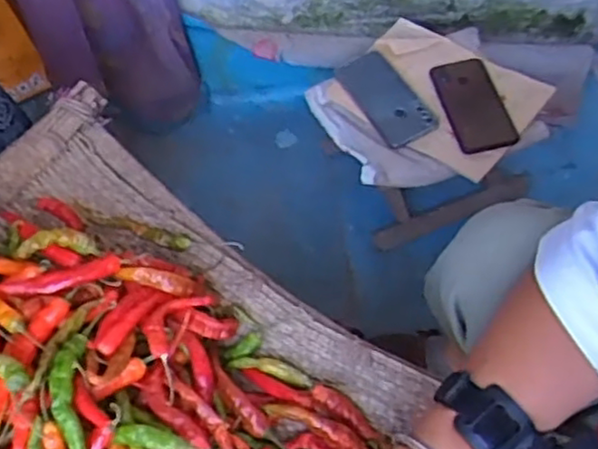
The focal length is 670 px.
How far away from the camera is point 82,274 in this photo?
55.1 cm

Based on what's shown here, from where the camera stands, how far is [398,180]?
876 mm

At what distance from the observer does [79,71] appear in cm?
107.0

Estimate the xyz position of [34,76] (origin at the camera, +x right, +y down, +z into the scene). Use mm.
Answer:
(-465, -261, 1190)

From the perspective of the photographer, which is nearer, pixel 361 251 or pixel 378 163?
pixel 378 163

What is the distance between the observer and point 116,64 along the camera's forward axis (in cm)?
105.1

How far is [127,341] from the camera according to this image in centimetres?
52.8

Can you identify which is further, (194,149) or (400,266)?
(194,149)

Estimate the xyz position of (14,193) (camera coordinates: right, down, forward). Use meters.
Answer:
(-0.267, -0.029, 0.636)

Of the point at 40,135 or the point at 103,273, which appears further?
the point at 40,135

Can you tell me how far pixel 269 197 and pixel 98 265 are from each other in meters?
0.532

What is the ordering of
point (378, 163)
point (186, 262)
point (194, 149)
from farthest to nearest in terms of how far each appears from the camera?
point (194, 149)
point (378, 163)
point (186, 262)

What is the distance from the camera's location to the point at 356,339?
55.3 cm

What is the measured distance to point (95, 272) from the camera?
21.89 inches

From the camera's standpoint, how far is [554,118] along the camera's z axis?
1133 millimetres

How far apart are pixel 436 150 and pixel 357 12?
0.315 metres

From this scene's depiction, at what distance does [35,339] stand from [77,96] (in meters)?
0.287

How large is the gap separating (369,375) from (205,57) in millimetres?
727

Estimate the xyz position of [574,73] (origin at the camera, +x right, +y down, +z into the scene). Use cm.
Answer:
(46.7, -25.5, 113.4)

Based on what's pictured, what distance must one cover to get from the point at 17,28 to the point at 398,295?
75.5 cm

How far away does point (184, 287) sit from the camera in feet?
1.869

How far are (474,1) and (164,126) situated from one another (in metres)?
0.548

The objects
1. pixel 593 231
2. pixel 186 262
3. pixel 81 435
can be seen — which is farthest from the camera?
pixel 186 262
